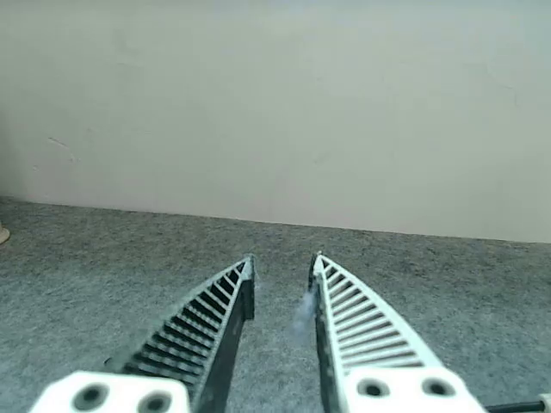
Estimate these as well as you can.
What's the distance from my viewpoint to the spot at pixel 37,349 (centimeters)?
24.9
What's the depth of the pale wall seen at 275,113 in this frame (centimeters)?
35.2
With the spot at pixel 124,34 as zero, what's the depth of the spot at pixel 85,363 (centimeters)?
-10.5
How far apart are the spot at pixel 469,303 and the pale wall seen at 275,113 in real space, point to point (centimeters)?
22.0
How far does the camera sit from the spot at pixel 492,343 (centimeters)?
24.9
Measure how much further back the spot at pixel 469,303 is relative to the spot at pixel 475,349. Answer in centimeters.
3.9
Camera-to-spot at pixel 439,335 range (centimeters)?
25.6
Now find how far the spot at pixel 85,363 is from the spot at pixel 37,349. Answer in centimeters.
3.8
